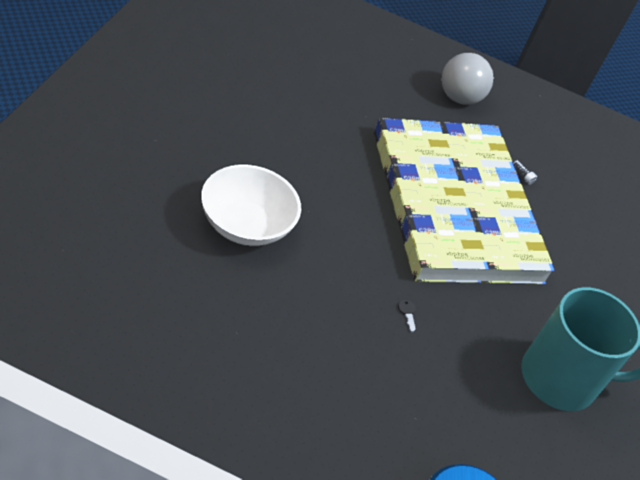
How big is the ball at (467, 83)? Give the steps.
Actual size ≈ 6.5 cm
Edges: (467, 53), (467, 104)
Apparent size = 104 - 53 = 51 px
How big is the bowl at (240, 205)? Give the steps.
Actual size ≈ 10.4 cm
Edges: (203, 205), (300, 205)
Apparent size = 300 - 203 = 97 px
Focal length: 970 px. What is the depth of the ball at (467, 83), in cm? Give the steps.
Distance = focal length * actual size / apparent size = 970 * 6.5 / 51 = 123.6 cm
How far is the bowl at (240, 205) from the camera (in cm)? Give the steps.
Distance = focal length * actual size / apparent size = 970 * 10.4 / 97 = 104.0 cm
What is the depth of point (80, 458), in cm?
57.5
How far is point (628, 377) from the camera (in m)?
0.999
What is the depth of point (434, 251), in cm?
106.1
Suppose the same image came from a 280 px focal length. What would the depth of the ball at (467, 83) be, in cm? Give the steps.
Distance = focal length * actual size / apparent size = 280 * 6.5 / 51 = 35.7 cm
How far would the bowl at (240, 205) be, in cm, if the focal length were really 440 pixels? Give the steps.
Distance = focal length * actual size / apparent size = 440 * 10.4 / 97 = 47.2 cm
